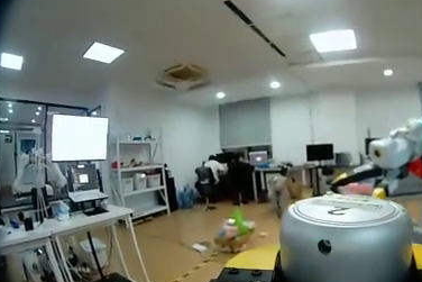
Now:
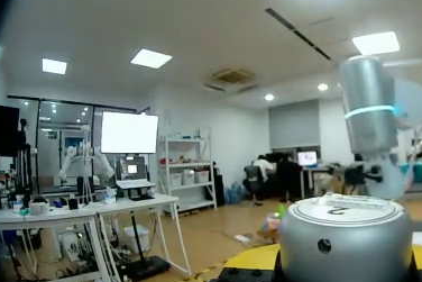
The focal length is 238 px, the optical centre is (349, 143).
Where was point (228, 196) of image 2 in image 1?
[180, 200]
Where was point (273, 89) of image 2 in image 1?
[225, 86]
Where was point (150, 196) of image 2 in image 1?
[104, 208]
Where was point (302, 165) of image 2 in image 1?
[254, 166]
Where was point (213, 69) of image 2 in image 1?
[166, 64]
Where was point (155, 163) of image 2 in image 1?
[107, 168]
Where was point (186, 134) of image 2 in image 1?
[137, 135]
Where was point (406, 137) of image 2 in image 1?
[359, 136]
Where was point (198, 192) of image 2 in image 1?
[150, 197]
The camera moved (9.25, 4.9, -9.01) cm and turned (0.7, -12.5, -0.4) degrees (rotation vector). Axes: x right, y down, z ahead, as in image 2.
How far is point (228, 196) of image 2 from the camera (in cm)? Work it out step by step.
In image 1: (180, 200)
Lens distortion: too large to triangulate
Estimated depth ~ 483.7 cm
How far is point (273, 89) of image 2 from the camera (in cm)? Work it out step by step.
In image 1: (225, 86)
Lens distortion: too large to triangulate
Estimated depth ~ 481.5 cm
